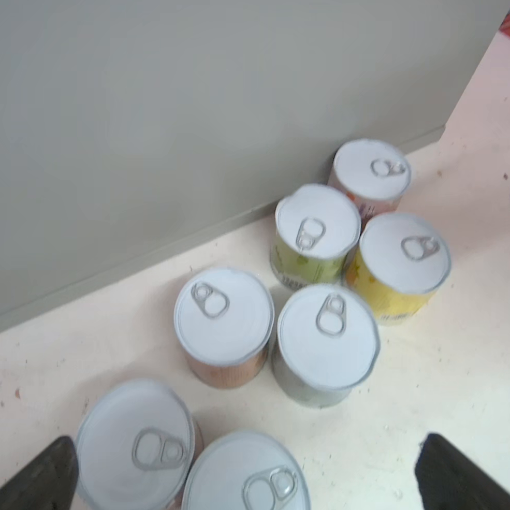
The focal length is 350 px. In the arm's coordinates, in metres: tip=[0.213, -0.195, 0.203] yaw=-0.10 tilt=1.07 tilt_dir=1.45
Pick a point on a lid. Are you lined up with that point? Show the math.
Lid: pixel (248, 504)
Spot straight below the gripper: (234, 490)
Offset right in the picture ~ 0.008 m
Offset up in the picture ~ -0.006 m
Picture right, in the arm's axes = (cos(yaw), sin(yaw)) = (cos(-0.10), sin(-0.10)) = (0.995, -0.100)
Picture up, in the arm's axes = (-sin(yaw), cos(yaw)) = (0.100, 0.995)
Move = offset right * picture right + offset up * picture up = 0.008 * (0.995, -0.100) + (-0.006) * (0.100, 0.995) = (0.007, -0.007) m
Goal = tip + move = (0.213, -0.195) + (0.007, -0.007) = (0.220, -0.202) m
Distance to move = sqrt(0.007**2 + (-0.007)**2) = 0.010 m
Lined up (within 0.02 m)? 0.010 < 0.02, so yes
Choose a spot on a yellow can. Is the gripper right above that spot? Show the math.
Yellow can: pixel (399, 268)
Spot straight below the gripper: (234, 490)
Offset right in the picture ~ 0.131 m
Offset up in the picture ~ 0.142 m
Picture right, in the arm's axes = (cos(yaw), sin(yaw)) = (cos(-0.10), sin(-0.10)) = (0.995, -0.100)
Picture up, in the arm's axes = (-sin(yaw), cos(yaw)) = (0.100, 0.995)
Move = offset right * picture right + offset up * picture up = 0.131 * (0.995, -0.100) + 0.142 * (0.100, 0.995) = (0.145, 0.128) m
Goal = tip + move = (0.213, -0.195) + (0.145, 0.128) = (0.358, -0.067) m
Distance to move = sqrt(0.145**2 + 0.128**2) = 0.193 m
Lined up (within 0.02 m)? 0.193 >= 0.02, so no
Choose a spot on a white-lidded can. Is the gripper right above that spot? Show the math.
White-lidded can: pixel (327, 350)
Spot straight below the gripper: (234, 490)
Offset right in the picture ~ 0.064 m
Offset up in the picture ~ 0.079 m
Picture right, in the arm's axes = (cos(yaw), sin(yaw)) = (cos(-0.10), sin(-0.10)) = (0.995, -0.100)
Picture up, in the arm's axes = (-sin(yaw), cos(yaw)) = (0.100, 0.995)
Move = offset right * picture right + offset up * picture up = 0.064 * (0.995, -0.100) + 0.079 * (0.100, 0.995) = (0.072, 0.072) m
Goal = tip + move = (0.213, -0.195) + (0.072, 0.072) = (0.285, -0.123) m
Distance to move = sqrt(0.072**2 + 0.072**2) = 0.102 m
Lined up (within 0.02 m)? 0.102 >= 0.02, so no
